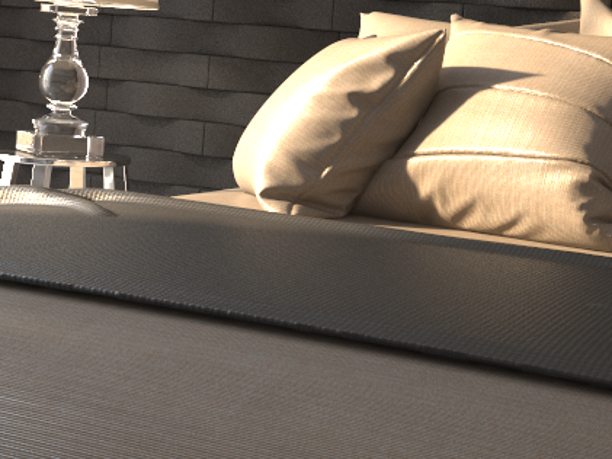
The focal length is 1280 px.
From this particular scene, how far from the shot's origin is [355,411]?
52.1 inches

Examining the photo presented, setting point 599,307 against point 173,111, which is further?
point 173,111

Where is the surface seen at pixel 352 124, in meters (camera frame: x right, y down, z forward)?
(0.09, -0.20, 2.39)

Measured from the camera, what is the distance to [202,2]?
151 inches

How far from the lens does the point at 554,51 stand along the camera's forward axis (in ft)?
7.81

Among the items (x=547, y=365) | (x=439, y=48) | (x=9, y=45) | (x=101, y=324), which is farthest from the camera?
(x=9, y=45)

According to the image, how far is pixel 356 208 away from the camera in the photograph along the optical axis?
248cm

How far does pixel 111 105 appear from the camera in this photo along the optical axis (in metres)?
4.06

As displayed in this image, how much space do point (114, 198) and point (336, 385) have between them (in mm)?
1060

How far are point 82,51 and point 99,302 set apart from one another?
255cm

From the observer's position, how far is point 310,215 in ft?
7.77

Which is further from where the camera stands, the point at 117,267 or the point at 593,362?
the point at 117,267

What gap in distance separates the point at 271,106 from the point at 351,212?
0.26 metres

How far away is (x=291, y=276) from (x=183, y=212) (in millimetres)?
554

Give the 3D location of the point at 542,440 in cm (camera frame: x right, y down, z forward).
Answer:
(23, 21, 124)

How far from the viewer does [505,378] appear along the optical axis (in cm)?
138

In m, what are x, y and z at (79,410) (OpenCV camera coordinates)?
(-0.23, 0.19, 1.41)

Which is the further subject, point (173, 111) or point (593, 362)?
point (173, 111)

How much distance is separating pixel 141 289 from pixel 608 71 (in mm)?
1084

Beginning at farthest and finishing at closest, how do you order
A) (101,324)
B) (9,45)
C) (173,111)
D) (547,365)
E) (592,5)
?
(9,45) → (173,111) → (592,5) → (101,324) → (547,365)

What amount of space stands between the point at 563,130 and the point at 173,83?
1902 millimetres

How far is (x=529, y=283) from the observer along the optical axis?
1728 millimetres

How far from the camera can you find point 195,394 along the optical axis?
4.56ft
